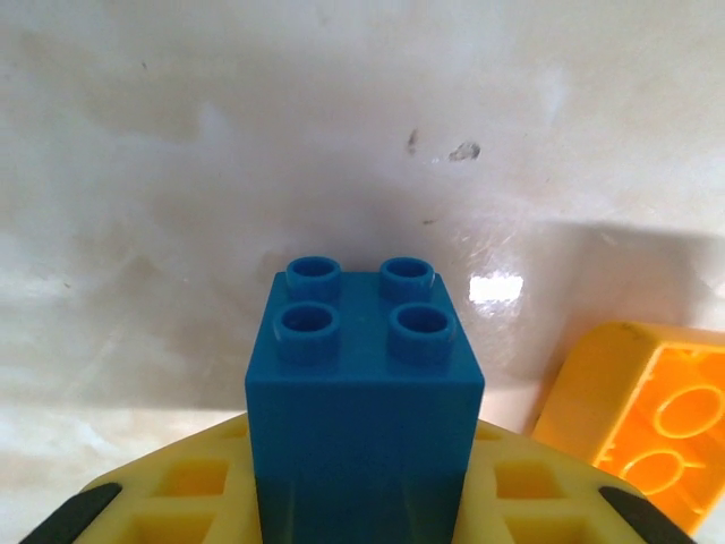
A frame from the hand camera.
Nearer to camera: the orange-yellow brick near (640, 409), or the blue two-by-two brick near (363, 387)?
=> Going with the blue two-by-two brick.
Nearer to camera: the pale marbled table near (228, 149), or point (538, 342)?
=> Going with the pale marbled table near (228, 149).
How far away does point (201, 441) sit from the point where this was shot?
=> Close to 7.5 centimetres.
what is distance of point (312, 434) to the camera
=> Somewhere near 6.0 centimetres.
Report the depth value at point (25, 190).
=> 7.8 centimetres.
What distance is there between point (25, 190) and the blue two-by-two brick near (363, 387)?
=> Just about 6.9 centimetres.
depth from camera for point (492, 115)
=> 7.7 centimetres or so.
